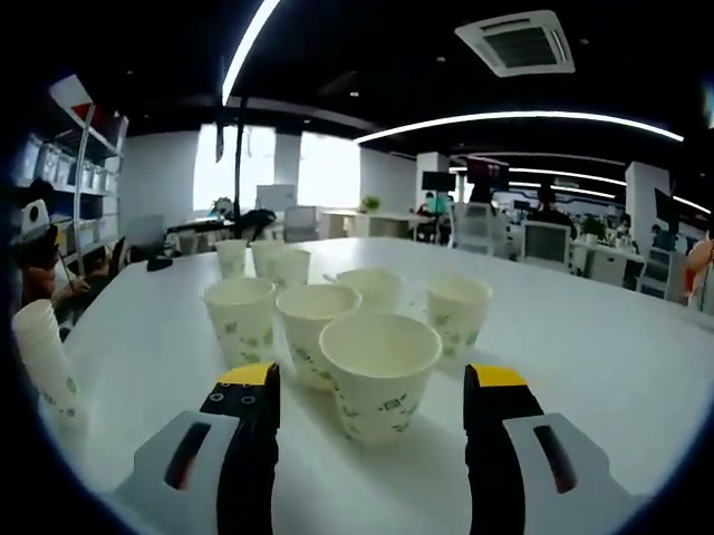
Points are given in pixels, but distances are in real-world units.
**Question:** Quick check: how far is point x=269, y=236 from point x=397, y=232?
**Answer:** About 259.8 centimeters

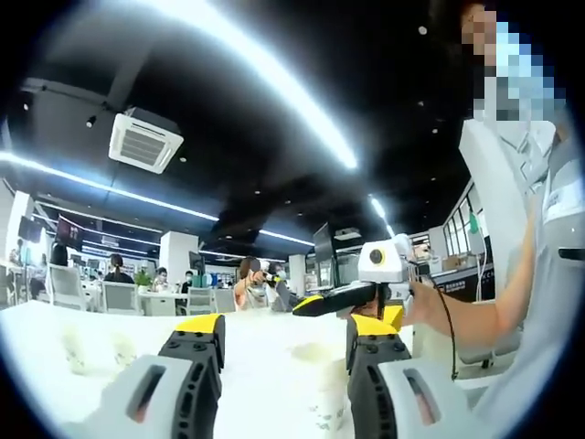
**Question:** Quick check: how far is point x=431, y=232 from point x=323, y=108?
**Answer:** About 694.3 centimeters

